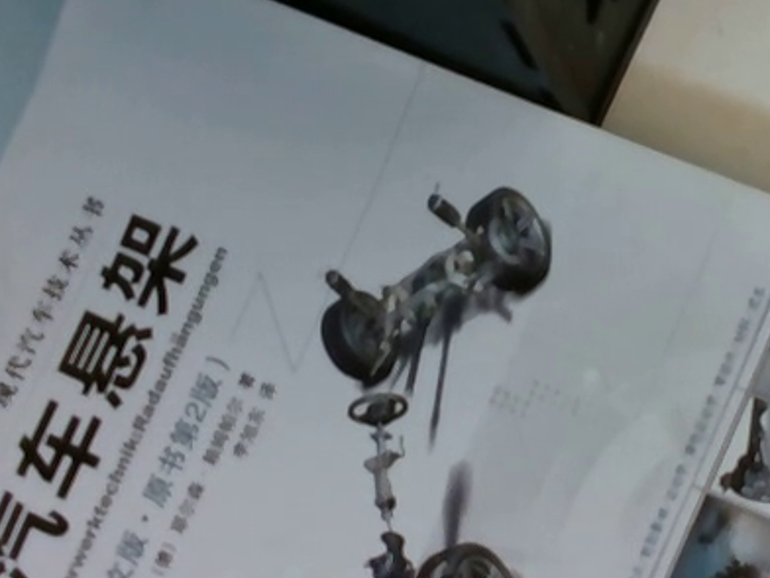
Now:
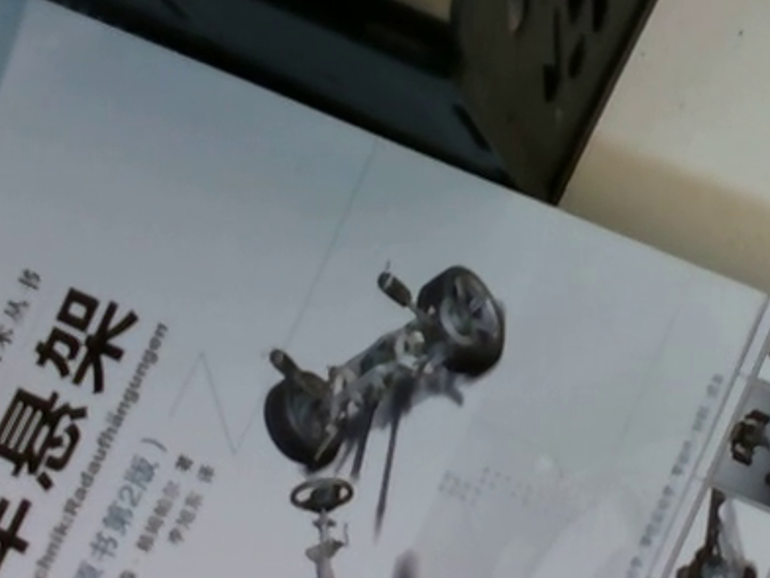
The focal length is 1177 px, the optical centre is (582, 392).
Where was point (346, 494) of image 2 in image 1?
[401, 408]
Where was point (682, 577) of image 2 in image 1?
[725, 483]
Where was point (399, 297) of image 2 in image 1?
[448, 218]
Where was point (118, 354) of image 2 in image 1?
[181, 277]
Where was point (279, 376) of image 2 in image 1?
[335, 296]
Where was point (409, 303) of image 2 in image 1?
[458, 224]
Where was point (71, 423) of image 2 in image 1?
[137, 344]
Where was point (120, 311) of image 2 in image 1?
[182, 236]
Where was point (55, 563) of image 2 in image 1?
[126, 476]
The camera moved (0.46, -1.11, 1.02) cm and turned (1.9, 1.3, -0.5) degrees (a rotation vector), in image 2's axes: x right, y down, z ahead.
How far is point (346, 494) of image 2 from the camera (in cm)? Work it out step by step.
Match in image 1: (401, 408)
Lens distortion: small
Corrected for the turn = (401, 408) rotated by (-1.9, -1.3, 0.5) degrees = (373, 445)
Disparity in y = 445 - 494 = -49 px
Pixels from centre = 445 - 392 = 53 px
Depth = (focal length × move down - pixels from centre × move ahead) / disparity = (1177 × (-1.11) - 53 × 1.02) / (-49) = (-1306.47 - 54.06) / (-49) = -1360.53 / (-49) = 27.8 cm
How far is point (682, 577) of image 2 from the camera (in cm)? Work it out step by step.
Match in image 1: (725, 483)
Lens distortion: small
Corrected for the turn = (725, 483) rotated by (-1.9, -1.3, 0.5) degrees = (697, 523)
Disparity in y = 523 - 577 = -54 px
Pixels from centre = 523 - 392 = 131 px
Depth = (focal length × move down - pixels from centre × move ahead) / disparity = (1177 × (-1.11) - 131 × 1.02) / (-54) = (-1306.47 - 133.62) / (-54) = -1440.09 / (-54) = 26.7 cm
